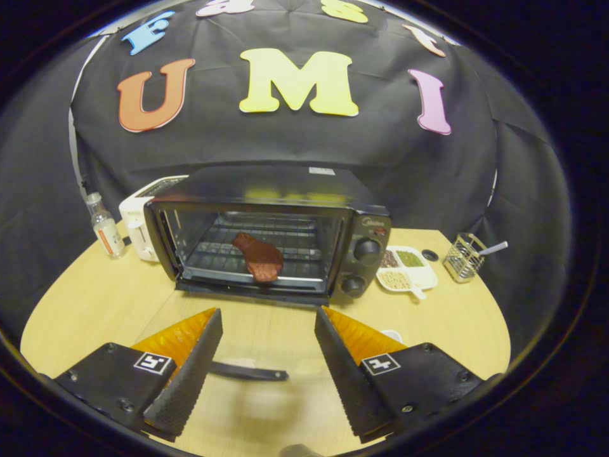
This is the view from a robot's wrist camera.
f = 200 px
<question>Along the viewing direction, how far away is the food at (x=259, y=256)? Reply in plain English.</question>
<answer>The food at (x=259, y=256) lies at roughly 0.330 m from the camera.</answer>
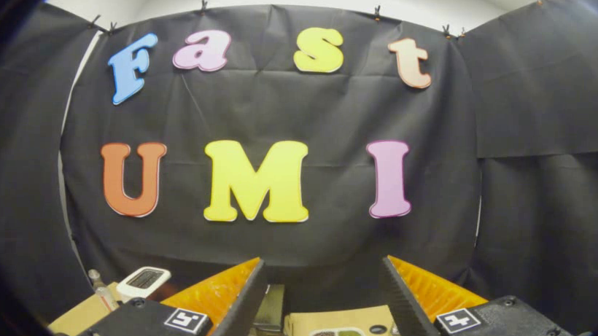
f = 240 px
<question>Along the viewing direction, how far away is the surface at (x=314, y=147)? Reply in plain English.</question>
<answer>The surface at (x=314, y=147) lies at roughly 0.786 m from the camera.</answer>
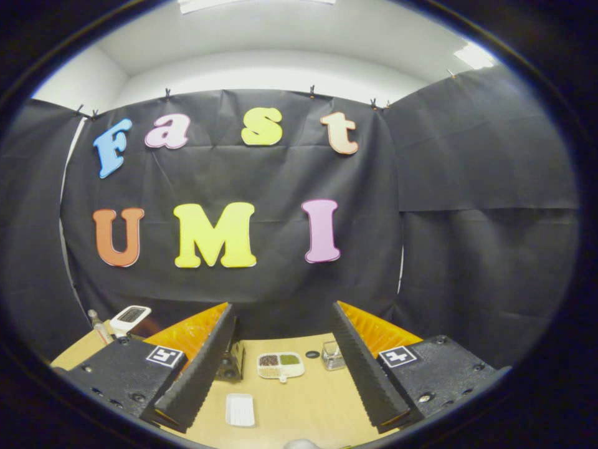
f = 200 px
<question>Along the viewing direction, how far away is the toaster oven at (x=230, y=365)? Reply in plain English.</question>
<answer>The toaster oven at (x=230, y=365) lies at roughly 0.393 m from the camera.</answer>
